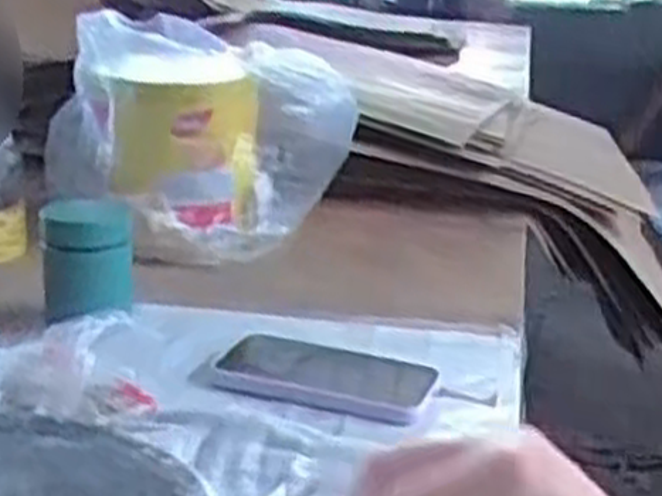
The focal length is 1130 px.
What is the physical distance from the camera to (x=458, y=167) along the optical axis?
1.239 m

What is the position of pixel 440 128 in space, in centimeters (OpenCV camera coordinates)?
(12.5, -13.8, 129.7)

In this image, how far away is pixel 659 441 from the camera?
224.4cm

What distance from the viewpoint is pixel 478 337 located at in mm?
880

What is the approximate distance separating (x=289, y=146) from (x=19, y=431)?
1.858 feet

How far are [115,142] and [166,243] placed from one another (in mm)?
108

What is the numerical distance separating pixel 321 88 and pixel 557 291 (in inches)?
17.05

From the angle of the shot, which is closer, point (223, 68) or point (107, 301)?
point (107, 301)

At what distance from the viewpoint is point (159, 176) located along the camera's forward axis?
109.0 cm

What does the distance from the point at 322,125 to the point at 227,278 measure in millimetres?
194

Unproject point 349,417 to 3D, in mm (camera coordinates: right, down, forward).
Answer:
(12, 112, 747)

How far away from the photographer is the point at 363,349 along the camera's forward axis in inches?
33.51

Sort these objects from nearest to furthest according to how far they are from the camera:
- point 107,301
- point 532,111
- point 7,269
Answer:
point 107,301 → point 7,269 → point 532,111

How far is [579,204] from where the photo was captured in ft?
4.108

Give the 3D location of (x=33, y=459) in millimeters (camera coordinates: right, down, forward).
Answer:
(-147, 105, 573)

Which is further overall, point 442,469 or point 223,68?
point 223,68

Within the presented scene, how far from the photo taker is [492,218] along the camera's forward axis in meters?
1.215

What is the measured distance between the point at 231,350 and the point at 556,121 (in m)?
1.018

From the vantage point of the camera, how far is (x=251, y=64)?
1.096 meters

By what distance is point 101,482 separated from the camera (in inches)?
22.28

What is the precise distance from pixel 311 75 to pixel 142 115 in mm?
172

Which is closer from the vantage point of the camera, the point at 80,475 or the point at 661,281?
the point at 80,475

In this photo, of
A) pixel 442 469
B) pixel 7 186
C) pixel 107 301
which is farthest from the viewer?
pixel 7 186
